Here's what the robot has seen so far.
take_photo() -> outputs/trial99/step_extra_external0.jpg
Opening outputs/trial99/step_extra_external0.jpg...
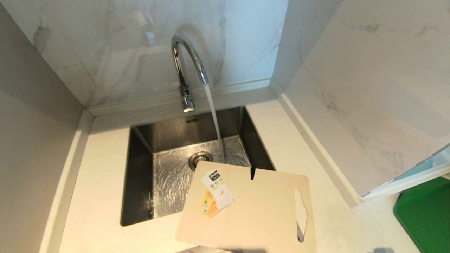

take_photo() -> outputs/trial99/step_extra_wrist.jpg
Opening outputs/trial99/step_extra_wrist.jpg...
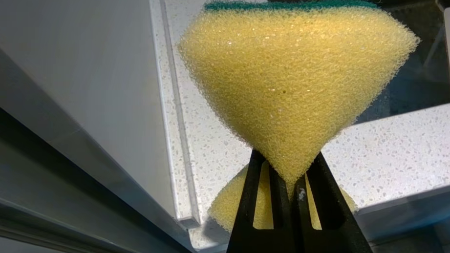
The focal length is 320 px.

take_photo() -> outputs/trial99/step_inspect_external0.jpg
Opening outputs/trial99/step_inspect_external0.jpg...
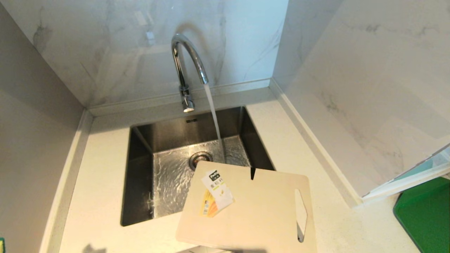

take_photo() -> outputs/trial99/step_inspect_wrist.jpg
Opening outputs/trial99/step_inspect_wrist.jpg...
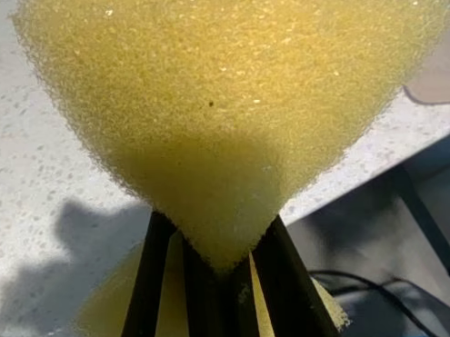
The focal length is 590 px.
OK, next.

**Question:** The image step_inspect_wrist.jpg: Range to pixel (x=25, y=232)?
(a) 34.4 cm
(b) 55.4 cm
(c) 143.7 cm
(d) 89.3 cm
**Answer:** a

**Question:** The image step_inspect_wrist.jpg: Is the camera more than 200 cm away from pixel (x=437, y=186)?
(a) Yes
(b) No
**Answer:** b

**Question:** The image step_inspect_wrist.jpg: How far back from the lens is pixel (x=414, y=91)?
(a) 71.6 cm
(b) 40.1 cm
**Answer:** b

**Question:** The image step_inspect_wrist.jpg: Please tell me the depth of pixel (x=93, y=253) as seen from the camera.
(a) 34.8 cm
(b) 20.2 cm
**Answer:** a

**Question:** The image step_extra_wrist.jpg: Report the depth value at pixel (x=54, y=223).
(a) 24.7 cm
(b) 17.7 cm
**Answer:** b

